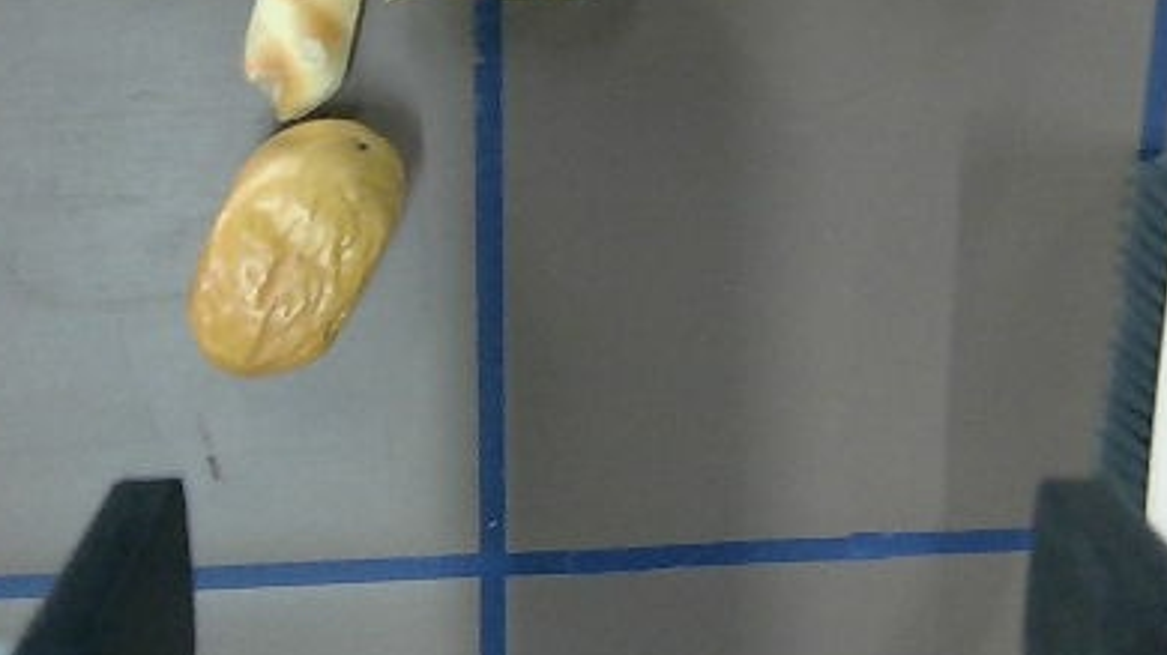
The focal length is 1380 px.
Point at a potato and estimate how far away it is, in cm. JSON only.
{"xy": [300, 228], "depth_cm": 42.6}
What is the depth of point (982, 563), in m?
0.515
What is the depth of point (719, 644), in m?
0.512
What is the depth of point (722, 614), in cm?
51.1
